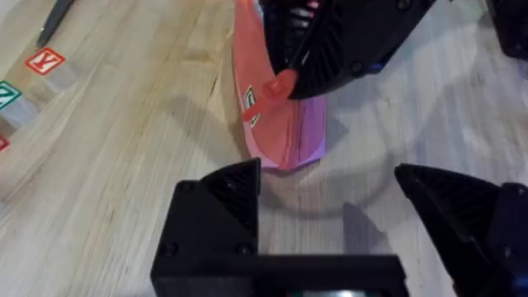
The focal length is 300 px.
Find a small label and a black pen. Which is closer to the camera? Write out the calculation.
Small label: pixel (43, 62), depth ≈ 31.3 cm
Black pen: pixel (46, 35), depth ≈ 36.7 cm
Compare the depths: 31.3 < 36.7
Answer: small label
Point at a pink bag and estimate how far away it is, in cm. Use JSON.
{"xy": [285, 122], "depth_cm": 24.2}
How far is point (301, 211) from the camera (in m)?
0.289
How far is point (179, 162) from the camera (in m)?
0.304
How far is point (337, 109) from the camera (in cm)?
35.4
